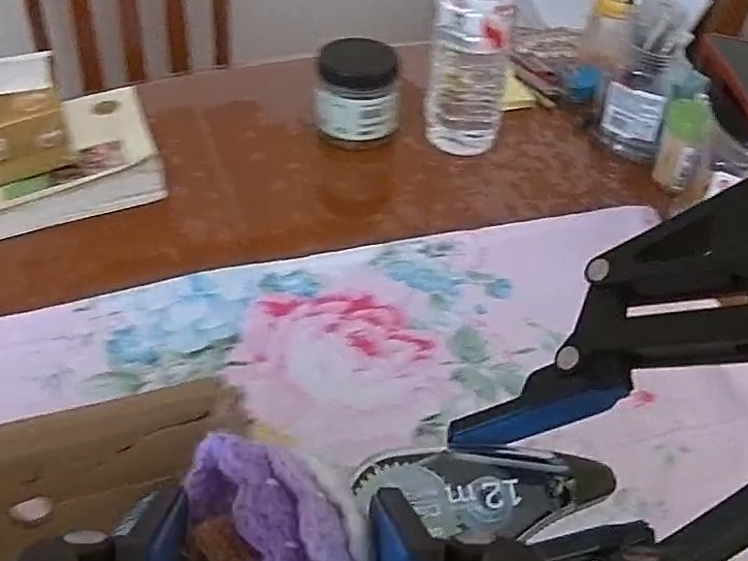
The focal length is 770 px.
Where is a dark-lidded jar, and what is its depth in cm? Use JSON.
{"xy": [356, 99], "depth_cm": 62.5}
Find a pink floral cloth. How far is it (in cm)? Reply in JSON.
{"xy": [356, 355], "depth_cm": 50.2}
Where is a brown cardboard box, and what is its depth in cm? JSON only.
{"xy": [12, 136], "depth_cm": 57.8}
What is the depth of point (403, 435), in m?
0.458
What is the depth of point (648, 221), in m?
0.579
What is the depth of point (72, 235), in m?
0.597
